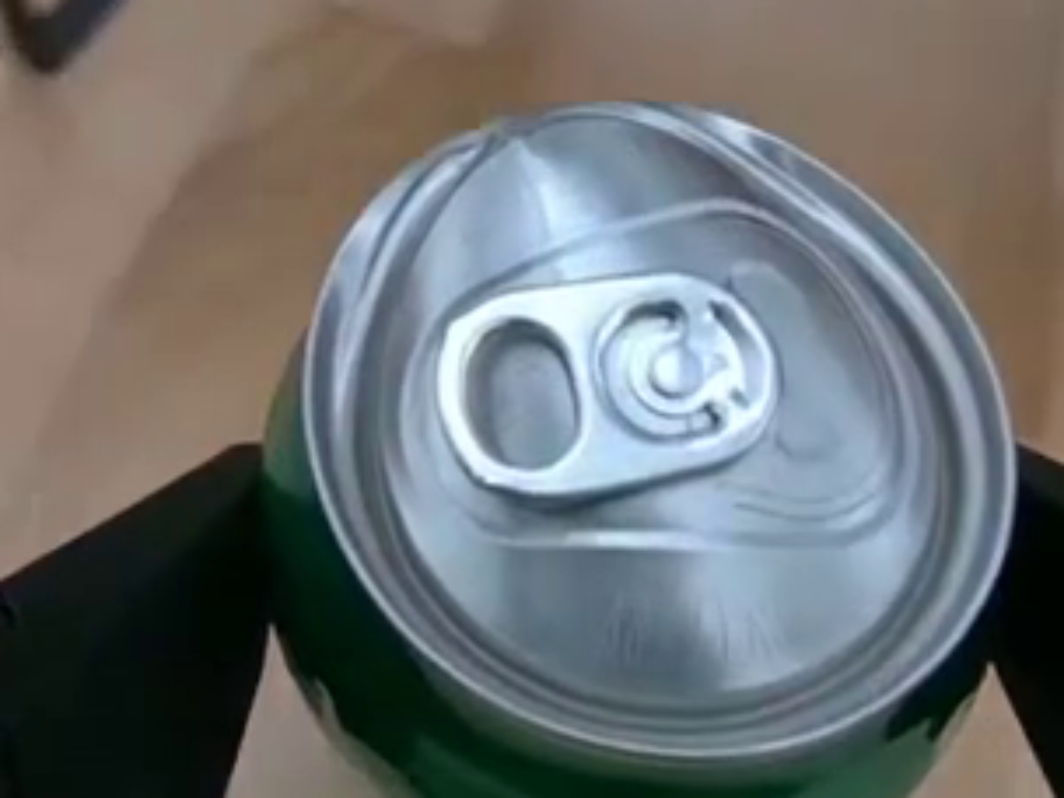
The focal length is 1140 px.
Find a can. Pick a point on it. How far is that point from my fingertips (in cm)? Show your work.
Where the fingertips would meet: pixel (637, 480), depth ≈ 10.9 cm
Can: pixel (642, 474), depth ≈ 8.9 cm
Forward = object depth − fingertip depth = 8.9 − 10.9 = -2.0 cm
Right of the fingertips ≈ -0.2 cm
Down from the fingertips ≈ -0.4 cm
Distance = √(forward² + right² + down²) = √((-2.0)² + (-0.2)² + (-0.4)²) = 2.0 cm
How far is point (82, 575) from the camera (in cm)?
7.7
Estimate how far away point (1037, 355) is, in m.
0.24
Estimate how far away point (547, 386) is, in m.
0.09
